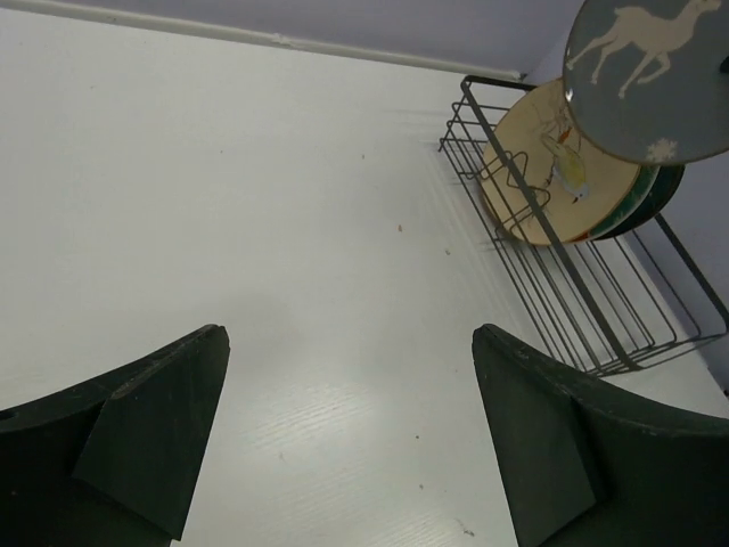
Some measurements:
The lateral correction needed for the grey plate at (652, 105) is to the right.
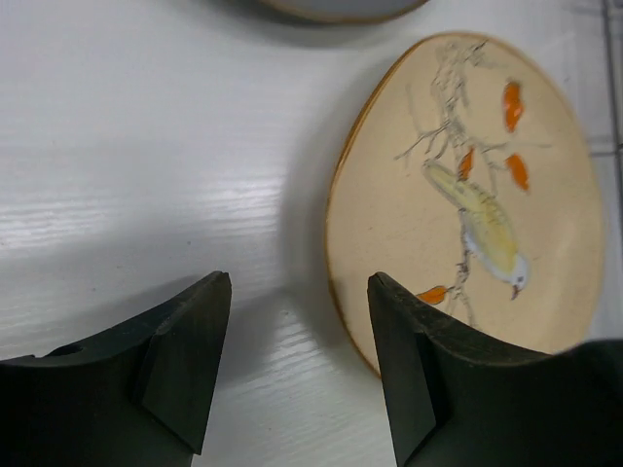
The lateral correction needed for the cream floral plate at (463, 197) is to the right.
